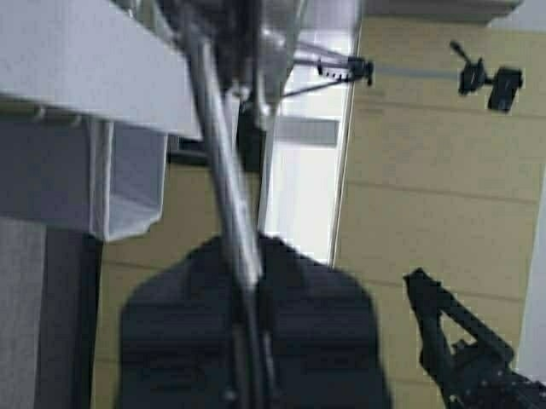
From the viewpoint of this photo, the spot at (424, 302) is 14.9 inches away.
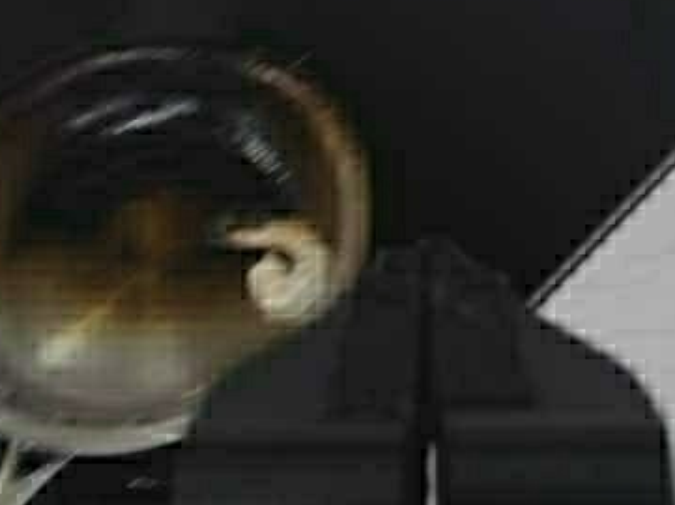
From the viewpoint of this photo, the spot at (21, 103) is 22.0 inches away.
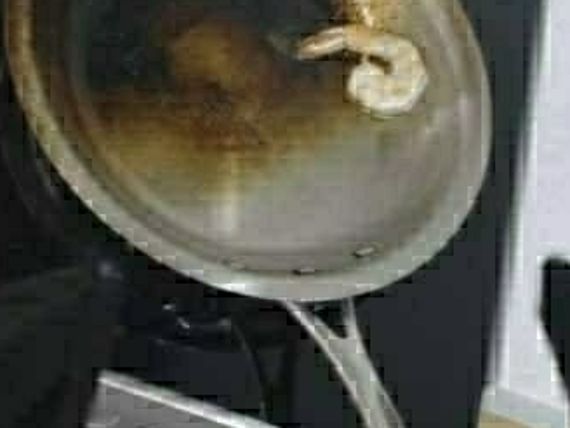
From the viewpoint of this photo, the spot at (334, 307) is 18.7 inches away.
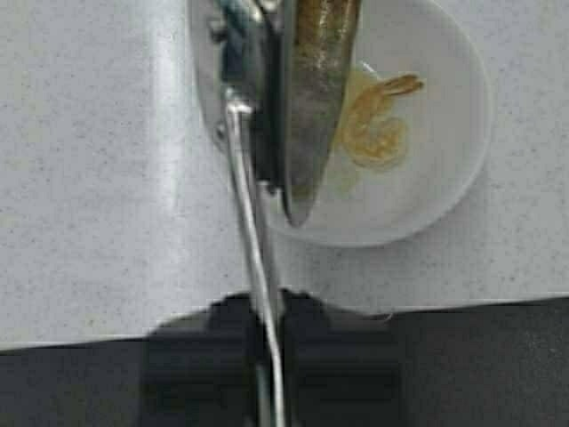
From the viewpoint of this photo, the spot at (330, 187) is 13.2 inches away.
